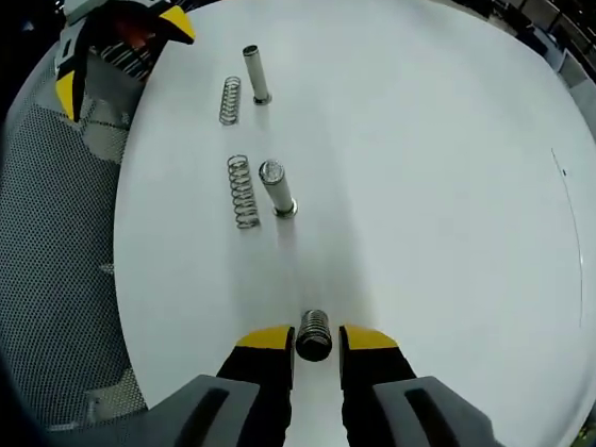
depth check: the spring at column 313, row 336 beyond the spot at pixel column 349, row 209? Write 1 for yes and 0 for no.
0

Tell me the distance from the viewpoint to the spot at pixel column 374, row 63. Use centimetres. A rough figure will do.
approx. 19 cm

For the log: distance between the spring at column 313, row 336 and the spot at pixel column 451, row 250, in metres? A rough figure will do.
approx. 0.12 m

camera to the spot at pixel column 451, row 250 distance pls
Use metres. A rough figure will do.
approx. 0.14 m

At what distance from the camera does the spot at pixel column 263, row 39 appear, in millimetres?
approx. 210 mm

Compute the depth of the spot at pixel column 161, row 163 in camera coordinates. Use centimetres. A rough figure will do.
approx. 17 cm

